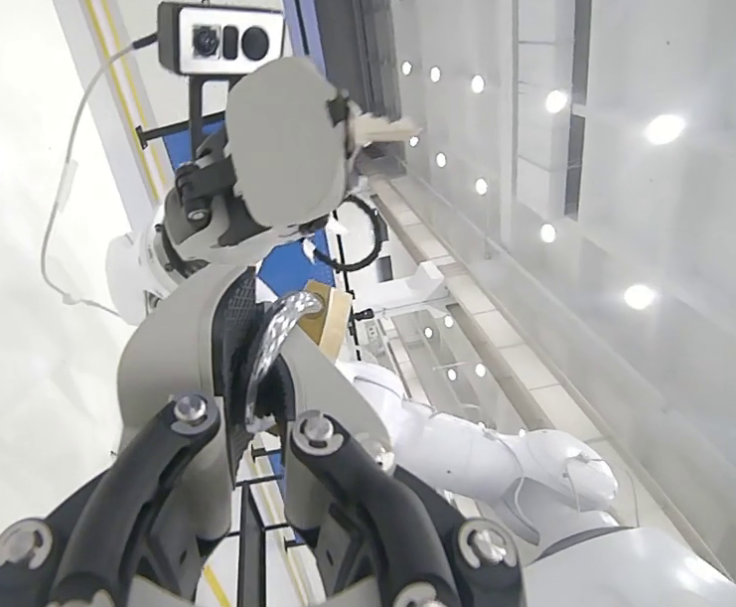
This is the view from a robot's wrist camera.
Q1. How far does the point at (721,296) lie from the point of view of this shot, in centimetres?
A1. The depth is 757.1 centimetres.

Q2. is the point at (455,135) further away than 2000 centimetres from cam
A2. no

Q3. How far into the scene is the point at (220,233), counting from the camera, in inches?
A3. About 9.2 inches from the camera.

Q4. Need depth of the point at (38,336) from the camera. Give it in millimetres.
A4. Roughly 340 millimetres from the viewpoint.

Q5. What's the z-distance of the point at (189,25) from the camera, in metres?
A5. 0.236 metres from the camera.

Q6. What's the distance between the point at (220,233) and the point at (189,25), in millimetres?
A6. Roughly 113 millimetres.

